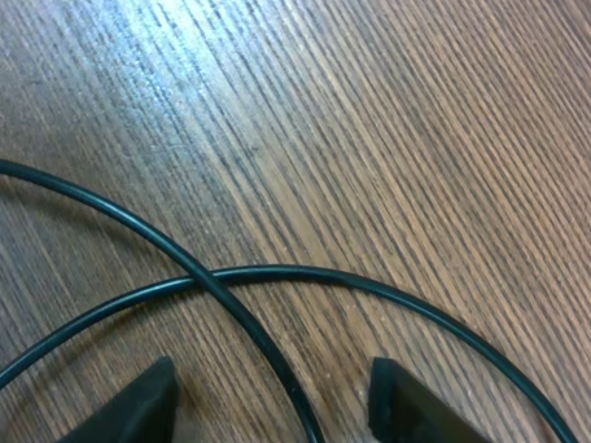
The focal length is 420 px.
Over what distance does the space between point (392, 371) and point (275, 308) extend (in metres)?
0.033

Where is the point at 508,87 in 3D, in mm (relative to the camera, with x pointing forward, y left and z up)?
(116, -58, 37)

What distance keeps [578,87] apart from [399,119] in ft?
0.170

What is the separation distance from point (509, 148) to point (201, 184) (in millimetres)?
83

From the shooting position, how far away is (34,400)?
0.098m

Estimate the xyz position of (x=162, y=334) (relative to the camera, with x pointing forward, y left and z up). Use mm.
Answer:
(102, 33, -28)

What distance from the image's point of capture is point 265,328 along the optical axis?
105mm

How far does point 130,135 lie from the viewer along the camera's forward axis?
0.105 m

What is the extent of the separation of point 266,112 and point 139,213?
0.136 feet

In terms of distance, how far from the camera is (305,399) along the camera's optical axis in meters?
0.103

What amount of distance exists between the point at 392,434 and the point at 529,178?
0.250 feet

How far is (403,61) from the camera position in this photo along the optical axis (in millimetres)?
114

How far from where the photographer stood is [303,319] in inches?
4.17

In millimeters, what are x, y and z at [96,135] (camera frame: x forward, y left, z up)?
(104, 50, 22)

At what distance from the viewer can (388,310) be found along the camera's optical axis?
10.8 cm

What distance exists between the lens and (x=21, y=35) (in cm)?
10.4

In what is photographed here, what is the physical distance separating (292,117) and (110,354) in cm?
7.5

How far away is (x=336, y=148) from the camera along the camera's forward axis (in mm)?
110
